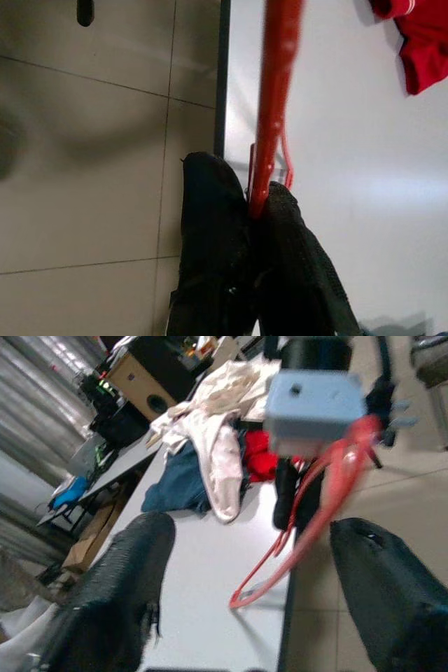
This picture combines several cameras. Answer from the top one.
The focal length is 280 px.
| the point at column 183, row 77 to the point at column 89, row 105 depth separation (m) | 0.137 |
| nearer to lens (the point at column 46, row 30 / the point at column 186, row 39) | point at column 46, row 30 |
| more distant: the point at column 50, row 100 or the point at column 230, row 222 | point at column 50, row 100 |
| the point at column 150, row 54 camera distance (m) | 0.925 |
